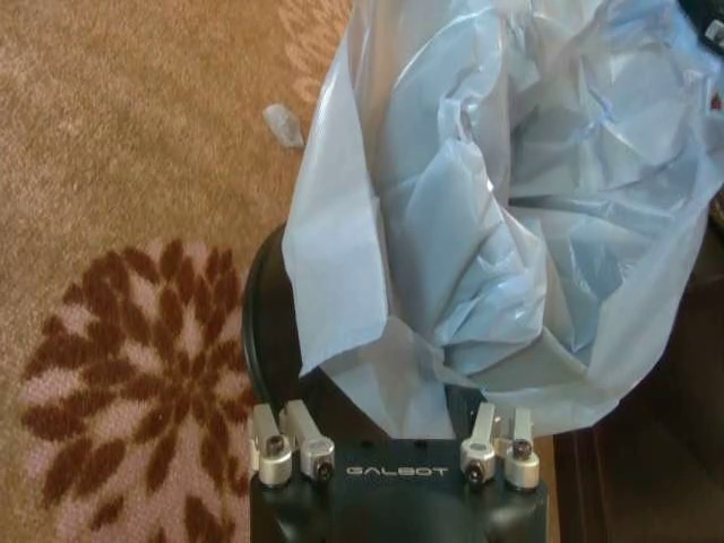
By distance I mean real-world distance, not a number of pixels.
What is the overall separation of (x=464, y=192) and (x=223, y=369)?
0.26m

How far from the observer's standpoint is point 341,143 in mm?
176

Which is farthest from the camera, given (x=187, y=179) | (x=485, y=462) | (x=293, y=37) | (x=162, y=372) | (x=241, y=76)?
(x=293, y=37)

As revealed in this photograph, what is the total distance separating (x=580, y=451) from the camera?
60.5 cm

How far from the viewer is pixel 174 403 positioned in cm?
30.0

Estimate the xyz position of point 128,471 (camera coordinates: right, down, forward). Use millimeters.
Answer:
(-174, 106, 266)

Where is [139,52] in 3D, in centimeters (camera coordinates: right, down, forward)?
(-23.4, -17.1, 37.5)

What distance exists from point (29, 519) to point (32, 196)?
0.569 ft

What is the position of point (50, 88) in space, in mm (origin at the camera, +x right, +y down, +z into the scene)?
(-271, -119, 312)

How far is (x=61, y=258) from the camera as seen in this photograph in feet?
0.92

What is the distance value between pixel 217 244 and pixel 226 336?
7.1 centimetres

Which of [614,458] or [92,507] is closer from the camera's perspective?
[92,507]

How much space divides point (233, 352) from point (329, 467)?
0.25 m

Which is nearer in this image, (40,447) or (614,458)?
(40,447)

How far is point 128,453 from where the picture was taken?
27.0 centimetres

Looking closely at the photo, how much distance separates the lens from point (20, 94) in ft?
0.98

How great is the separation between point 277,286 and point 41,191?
19.4cm

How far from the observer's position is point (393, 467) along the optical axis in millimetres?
132

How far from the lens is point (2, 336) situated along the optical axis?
247 millimetres

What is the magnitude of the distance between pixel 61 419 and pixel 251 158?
259mm

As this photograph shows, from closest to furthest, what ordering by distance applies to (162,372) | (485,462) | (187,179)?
1. (485,462)
2. (162,372)
3. (187,179)

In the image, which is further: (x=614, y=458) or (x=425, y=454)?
(x=614, y=458)

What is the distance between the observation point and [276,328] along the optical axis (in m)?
0.36
